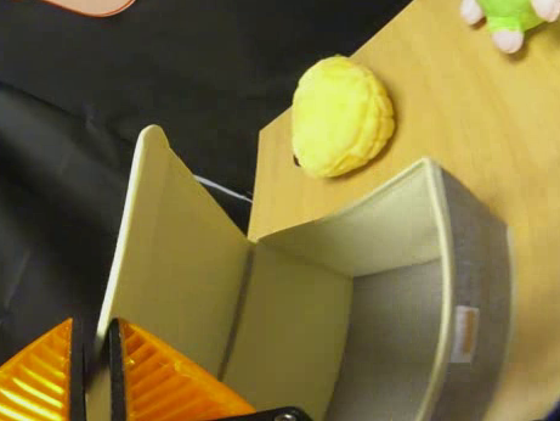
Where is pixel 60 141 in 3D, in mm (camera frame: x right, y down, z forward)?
(-557, -200, 891)

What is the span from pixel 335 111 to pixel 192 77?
49.1 cm

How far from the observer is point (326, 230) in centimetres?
33.5

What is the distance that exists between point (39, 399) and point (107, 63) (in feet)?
3.037

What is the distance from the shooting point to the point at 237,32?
2.404 ft

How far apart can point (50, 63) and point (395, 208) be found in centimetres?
91.9

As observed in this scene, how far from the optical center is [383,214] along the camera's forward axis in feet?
1.034

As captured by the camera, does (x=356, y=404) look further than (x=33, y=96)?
No

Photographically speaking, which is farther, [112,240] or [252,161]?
[252,161]

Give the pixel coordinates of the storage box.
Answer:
(471, 285)

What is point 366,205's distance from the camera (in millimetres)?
304

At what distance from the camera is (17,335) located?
718 mm

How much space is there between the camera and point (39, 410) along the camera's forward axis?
0.251 ft

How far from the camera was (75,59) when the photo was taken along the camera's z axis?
794mm

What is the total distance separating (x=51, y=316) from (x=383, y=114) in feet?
2.655

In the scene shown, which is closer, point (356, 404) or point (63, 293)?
point (356, 404)

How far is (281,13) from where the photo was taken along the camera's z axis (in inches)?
27.13

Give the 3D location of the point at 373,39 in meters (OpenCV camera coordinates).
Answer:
(0.192, -0.314, 0.633)
